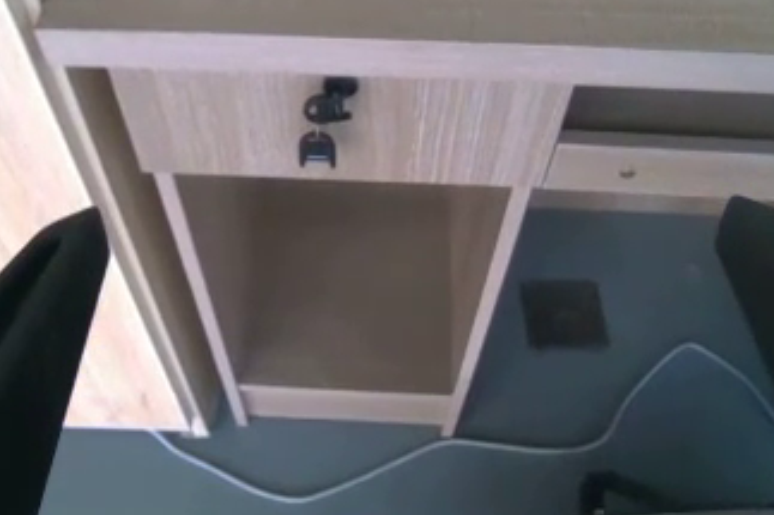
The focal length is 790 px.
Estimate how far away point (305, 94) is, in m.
0.466
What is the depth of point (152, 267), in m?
0.656
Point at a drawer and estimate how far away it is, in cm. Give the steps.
Position in the image: (466, 132)
Edges: (128, 121), (557, 136)
Size in the image = √((557 − 128)² + (136 − 121)²) = 429 px
Actual size ≈ 26.9 cm
Depth = focal length × actual size / size in the image = 790 × 26.9 / 429 = 49.5 cm
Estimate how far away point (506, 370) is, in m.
1.027
